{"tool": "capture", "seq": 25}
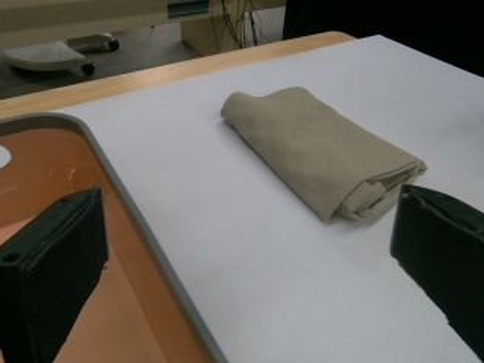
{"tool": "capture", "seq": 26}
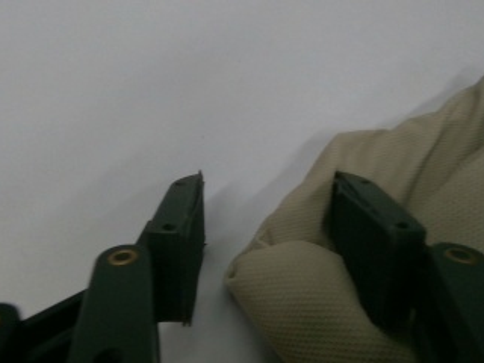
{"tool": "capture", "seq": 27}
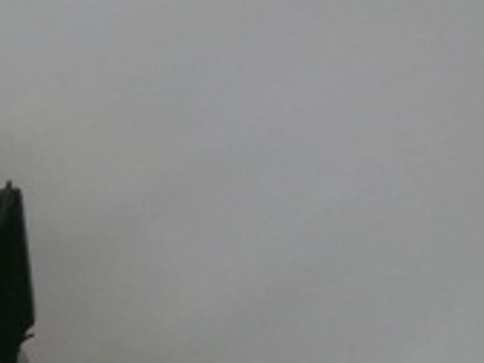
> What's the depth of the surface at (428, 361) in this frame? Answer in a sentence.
The distance between the lens and the surface at (428, 361) is 8.4 in.
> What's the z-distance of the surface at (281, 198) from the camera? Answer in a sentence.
The picture puts the surface at (281, 198) at a depth of 10.2 in.
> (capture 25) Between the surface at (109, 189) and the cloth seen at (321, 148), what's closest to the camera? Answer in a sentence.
For the surface at (109, 189) versus the cloth seen at (321, 148), closer to the camera is the surface at (109, 189).
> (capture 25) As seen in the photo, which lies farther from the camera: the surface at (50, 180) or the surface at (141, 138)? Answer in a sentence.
Depth comparison of the surface at (50, 180) and the surface at (141, 138): the farther is the surface at (141, 138).
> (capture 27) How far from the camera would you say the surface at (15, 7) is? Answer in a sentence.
By my estimate, the surface at (15, 7) is 13.7 in from the camera.
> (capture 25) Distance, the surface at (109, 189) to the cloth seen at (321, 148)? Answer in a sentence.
Measured in 3D, the distance from the surface at (109, 189) to the cloth seen at (321, 148) is 8.1 in.
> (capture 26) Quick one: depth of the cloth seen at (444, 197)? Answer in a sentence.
In camera coordinates, the cloth seen at (444, 197) has a depth of 3.6 in.
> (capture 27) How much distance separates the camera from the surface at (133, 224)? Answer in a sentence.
From where the picture was taken, the surface at (133, 224) is about 9.9 in away.
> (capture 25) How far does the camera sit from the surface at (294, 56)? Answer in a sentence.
The camera sees the surface at (294, 56) at a depth of 22.2 in.
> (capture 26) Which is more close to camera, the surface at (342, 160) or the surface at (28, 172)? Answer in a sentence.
Looking at the surface at (342, 160) and the surface at (28, 172), what sits nearer the lens is the surface at (342, 160).
